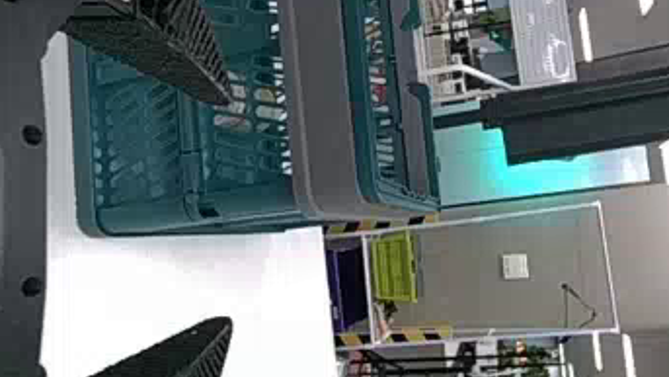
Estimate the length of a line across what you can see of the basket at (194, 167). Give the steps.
Physical size ≈ 38.8 cm
Edge pixels: (75, 112), (425, 94)
Apparent size = √((425 - 75)² + (112 - 94)²) = 350 px
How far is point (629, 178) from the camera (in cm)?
214.5
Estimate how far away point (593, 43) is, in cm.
541.5
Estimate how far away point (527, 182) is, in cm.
225.8
